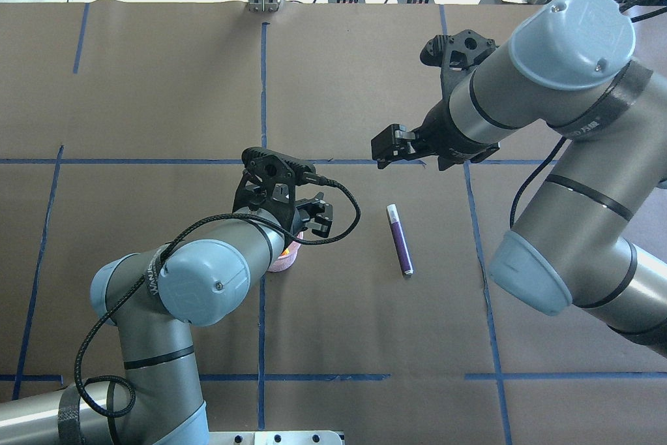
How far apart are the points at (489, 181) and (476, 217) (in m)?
0.09
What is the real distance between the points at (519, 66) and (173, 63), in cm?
76.7
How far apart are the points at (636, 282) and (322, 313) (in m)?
0.48
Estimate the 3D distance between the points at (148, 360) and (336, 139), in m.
0.60
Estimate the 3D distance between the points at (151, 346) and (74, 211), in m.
0.49
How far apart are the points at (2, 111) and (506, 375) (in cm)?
107.2
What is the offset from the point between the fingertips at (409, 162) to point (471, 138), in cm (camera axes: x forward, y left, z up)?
-18.4, -0.9, 0.4
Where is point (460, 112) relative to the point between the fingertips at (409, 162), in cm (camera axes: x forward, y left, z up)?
-19.5, 0.7, 2.8
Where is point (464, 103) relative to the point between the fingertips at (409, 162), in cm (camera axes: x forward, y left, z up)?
-20.5, 0.7, 3.4
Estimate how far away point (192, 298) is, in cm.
41.5
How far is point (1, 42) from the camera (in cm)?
99.2
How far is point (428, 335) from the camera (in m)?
0.79
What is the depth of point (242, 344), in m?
0.77
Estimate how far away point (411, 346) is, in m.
0.78
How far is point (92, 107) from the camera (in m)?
0.94
